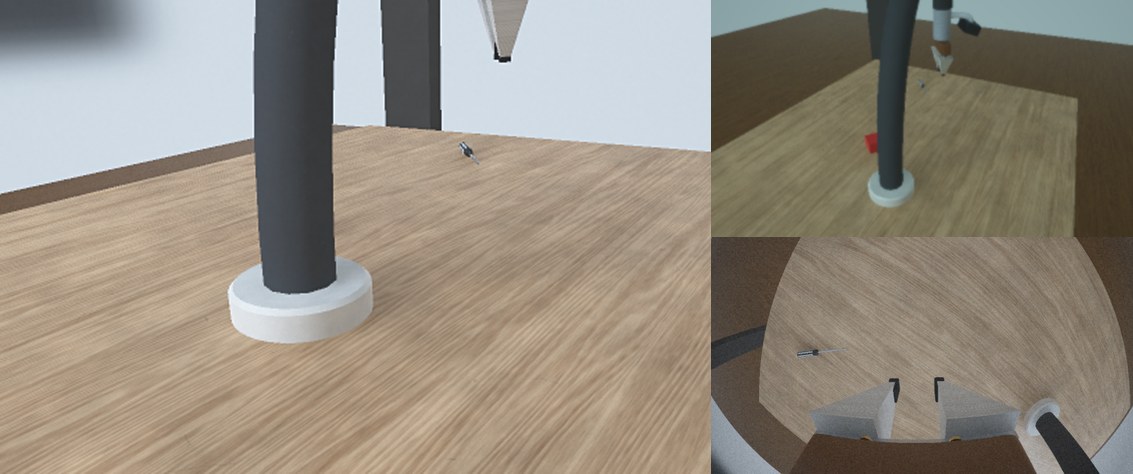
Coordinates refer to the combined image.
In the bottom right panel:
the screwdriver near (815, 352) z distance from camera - 0.238 m
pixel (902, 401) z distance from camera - 0.272 m
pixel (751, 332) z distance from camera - 0.868 m
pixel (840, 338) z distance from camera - 0.240 m
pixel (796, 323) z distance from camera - 0.234 m
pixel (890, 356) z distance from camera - 0.247 m
